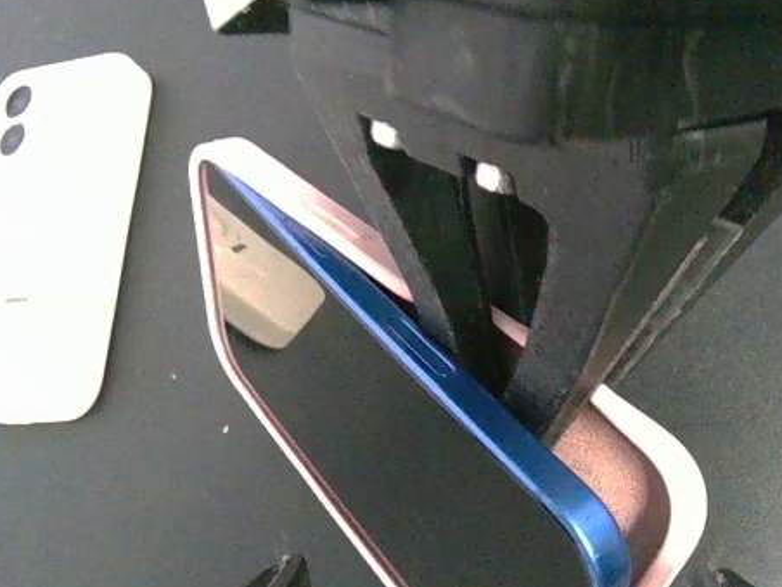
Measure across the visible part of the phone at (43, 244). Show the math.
Real size: about 15.3 cm
Edges: (11, 423), (77, 59)
Size in the image = sqrt((77 - 11)^2 + (423 - 59)^2) = 370 px
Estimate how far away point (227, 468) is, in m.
0.23
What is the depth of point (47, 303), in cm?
25.6
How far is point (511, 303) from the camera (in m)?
0.13
